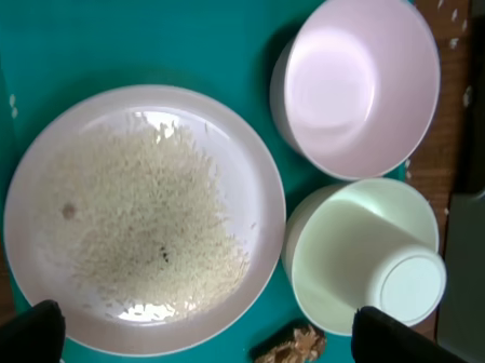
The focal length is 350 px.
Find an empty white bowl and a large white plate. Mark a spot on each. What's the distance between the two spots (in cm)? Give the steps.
Empty white bowl: at (360, 86), depth ≈ 26.8 cm
Large white plate: at (144, 216), depth ≈ 24.9 cm
Difference in the image plane ≈ 18.9 cm
Depth difference = 26.8 − 24.9 = 1.9 cm
Straight-line distance = √(difference in the image plane² + depth difference²) = √(18.9² + 1.9²) = 19.0 cm
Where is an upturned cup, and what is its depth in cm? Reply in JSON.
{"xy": [408, 286], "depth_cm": 21.3}
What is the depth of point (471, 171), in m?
0.314
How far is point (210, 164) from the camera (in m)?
0.253
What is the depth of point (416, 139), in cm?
24.2
